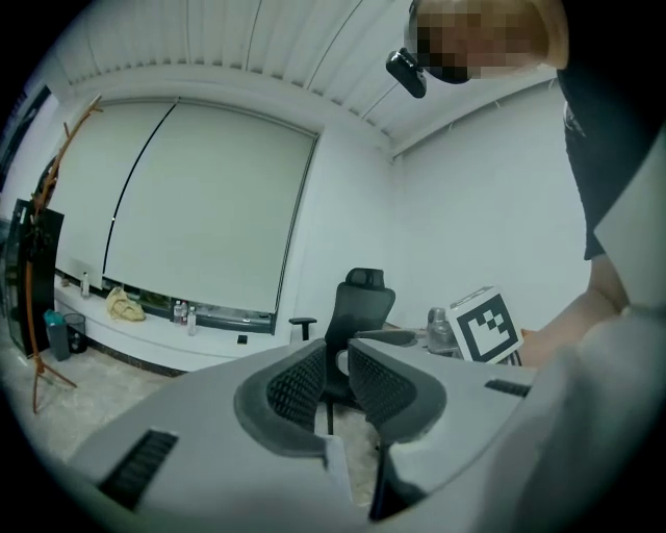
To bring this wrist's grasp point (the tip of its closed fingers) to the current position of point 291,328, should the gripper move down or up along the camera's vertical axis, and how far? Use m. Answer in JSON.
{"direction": "down", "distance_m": 0.462}

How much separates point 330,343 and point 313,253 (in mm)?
745

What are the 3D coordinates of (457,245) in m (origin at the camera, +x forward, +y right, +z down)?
(1.058, 0.955, -0.149)

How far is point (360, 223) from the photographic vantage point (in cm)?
149.6

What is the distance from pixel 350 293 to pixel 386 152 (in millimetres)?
1787

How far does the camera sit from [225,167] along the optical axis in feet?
3.58

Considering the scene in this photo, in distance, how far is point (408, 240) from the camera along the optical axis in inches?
59.08

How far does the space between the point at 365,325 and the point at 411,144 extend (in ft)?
6.66

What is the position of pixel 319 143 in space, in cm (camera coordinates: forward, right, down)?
(134.4, -15.8, -120.7)

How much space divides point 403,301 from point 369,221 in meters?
0.85

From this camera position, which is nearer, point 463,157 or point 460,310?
point 460,310

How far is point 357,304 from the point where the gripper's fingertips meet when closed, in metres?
1.16

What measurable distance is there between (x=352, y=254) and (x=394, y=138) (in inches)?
65.41

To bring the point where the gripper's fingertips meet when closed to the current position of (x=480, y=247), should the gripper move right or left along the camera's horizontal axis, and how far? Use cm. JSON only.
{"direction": "right", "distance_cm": 103.0}

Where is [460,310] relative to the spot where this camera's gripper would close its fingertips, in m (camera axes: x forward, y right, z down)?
(0.011, 0.107, -0.010)

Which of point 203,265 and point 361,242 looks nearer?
point 203,265

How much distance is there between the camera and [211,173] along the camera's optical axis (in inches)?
40.89

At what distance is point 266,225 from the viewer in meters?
1.28

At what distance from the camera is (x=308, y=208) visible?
1.28m

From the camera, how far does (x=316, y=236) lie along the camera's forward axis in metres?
1.31

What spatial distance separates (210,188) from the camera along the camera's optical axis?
1.04 m

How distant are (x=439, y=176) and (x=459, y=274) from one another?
97.0cm

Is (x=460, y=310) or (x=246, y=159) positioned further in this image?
(x=246, y=159)

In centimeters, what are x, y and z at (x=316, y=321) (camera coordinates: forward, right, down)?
(115.6, -14.4, 43.6)

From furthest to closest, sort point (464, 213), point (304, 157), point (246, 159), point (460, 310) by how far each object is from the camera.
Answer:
point (304, 157) → point (246, 159) → point (464, 213) → point (460, 310)

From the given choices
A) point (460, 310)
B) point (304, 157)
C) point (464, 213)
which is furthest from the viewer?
point (304, 157)

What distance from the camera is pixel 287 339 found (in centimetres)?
116.6
